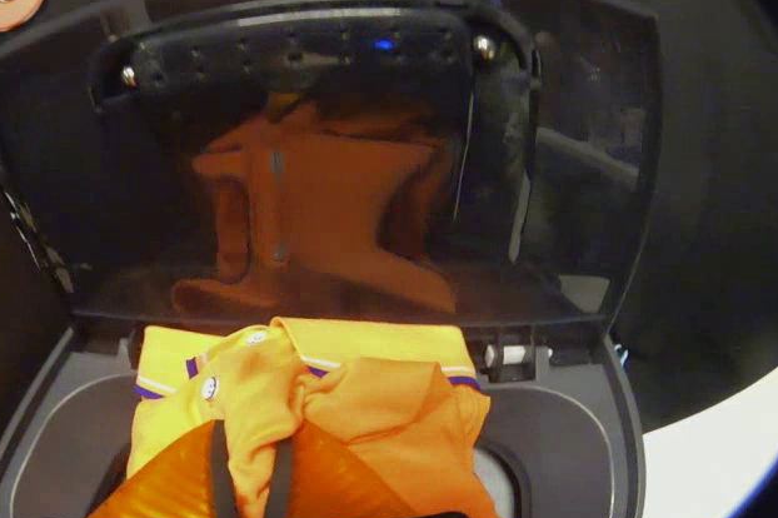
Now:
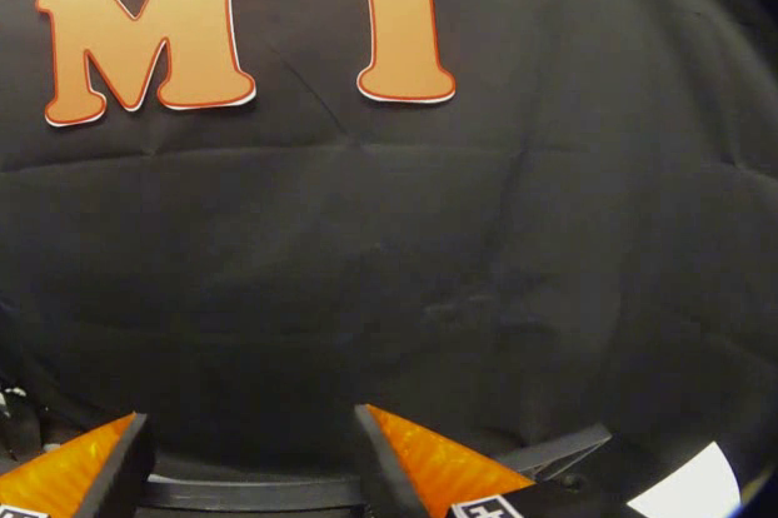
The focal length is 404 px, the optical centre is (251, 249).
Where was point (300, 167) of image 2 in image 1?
out of view
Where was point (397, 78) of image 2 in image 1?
out of view
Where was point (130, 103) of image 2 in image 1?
out of view
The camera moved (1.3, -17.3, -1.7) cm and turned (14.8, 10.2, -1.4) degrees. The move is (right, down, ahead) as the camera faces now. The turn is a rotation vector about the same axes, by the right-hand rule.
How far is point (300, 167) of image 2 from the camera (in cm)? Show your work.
In image 1: out of view, so can't triangulate
Estimated depth ≈ 64.2 cm
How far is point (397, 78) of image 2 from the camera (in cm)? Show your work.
In image 1: out of view, so can't triangulate
Estimated depth ≈ 56.4 cm
